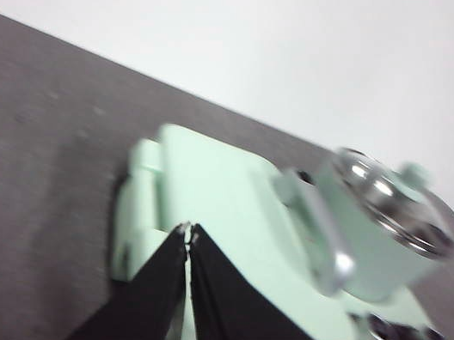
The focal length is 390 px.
> What is the separation between the fingertips and the lid at column 390, row 195? I need it in cm.
37.9
